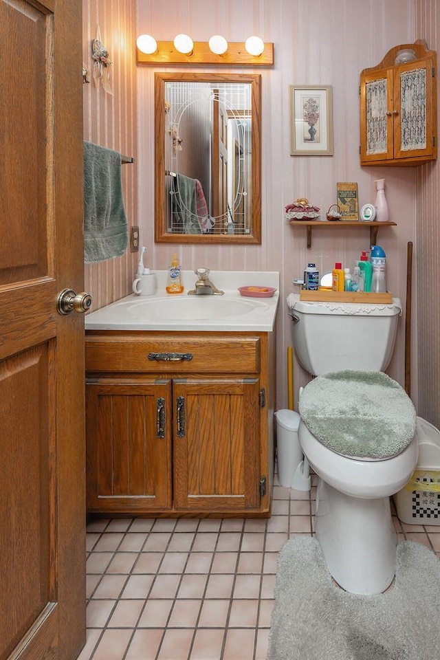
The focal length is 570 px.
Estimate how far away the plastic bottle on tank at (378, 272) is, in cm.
235.7
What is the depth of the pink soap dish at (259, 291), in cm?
248.3
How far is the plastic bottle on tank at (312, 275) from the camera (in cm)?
244.5
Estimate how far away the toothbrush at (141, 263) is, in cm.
245.9
